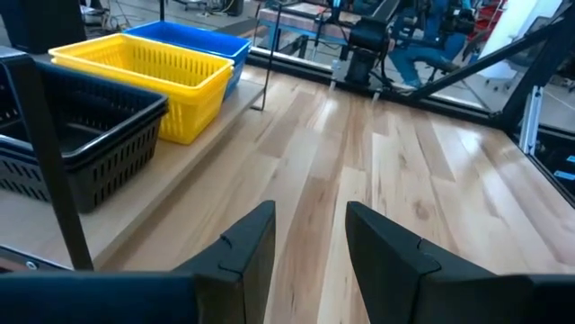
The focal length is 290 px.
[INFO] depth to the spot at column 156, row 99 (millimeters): 254
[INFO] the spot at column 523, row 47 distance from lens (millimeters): 610
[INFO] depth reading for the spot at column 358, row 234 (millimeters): 91
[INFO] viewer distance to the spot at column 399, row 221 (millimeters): 352
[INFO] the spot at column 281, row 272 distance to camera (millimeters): 262
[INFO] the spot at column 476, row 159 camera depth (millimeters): 538
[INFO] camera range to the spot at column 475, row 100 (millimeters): 769
